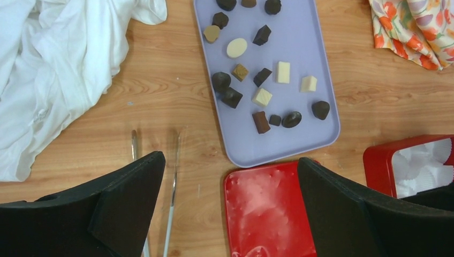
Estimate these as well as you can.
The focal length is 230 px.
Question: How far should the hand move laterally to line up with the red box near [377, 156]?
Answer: Right by 26.8 centimetres

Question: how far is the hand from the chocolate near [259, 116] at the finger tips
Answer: 24.1 centimetres

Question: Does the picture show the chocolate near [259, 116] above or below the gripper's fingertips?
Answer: Above

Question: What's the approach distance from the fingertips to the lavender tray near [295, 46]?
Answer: 30.7 centimetres

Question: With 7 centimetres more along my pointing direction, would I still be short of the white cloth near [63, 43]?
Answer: Yes

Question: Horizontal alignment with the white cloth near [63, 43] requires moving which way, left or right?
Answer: Left

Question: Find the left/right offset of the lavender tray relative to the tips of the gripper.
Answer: Right by 11.3 centimetres

